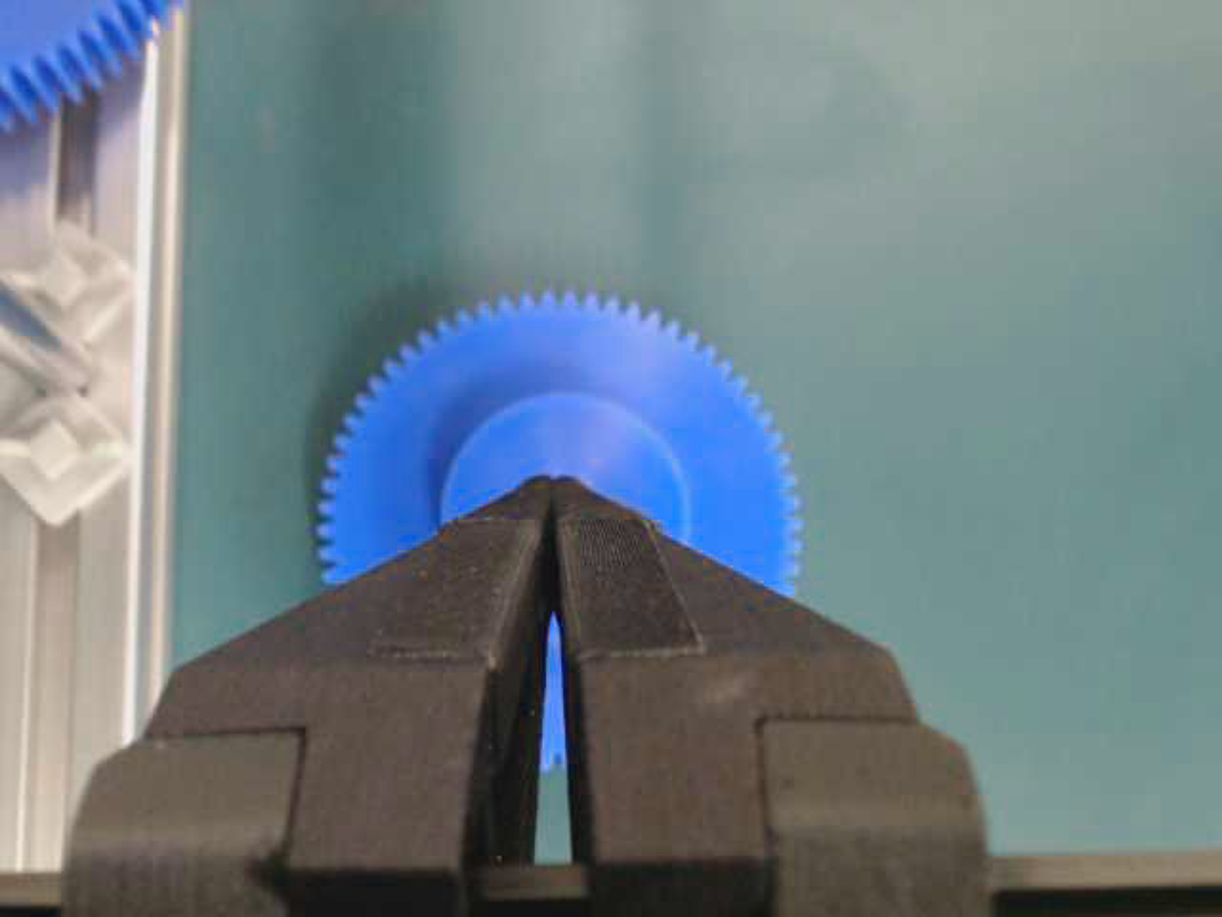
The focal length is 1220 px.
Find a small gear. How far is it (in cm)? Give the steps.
Pixel: (558, 444)
Opposite edges: (337, 435), (782, 446)
Size in the image = √((782 - 337)² + (446 - 435)²) = 445 px
Actual size ≈ 10.0 cm
Distance from the camera = focal length × actual size / size in the image = 1220 × 10.0 / 445 = 27.4 cm
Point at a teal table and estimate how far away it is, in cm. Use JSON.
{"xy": [955, 285], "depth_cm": 29.5}
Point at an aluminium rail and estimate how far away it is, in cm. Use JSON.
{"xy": [105, 574], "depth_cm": 24.0}
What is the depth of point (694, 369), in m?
0.274
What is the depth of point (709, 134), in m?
0.298
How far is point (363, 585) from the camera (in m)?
0.117
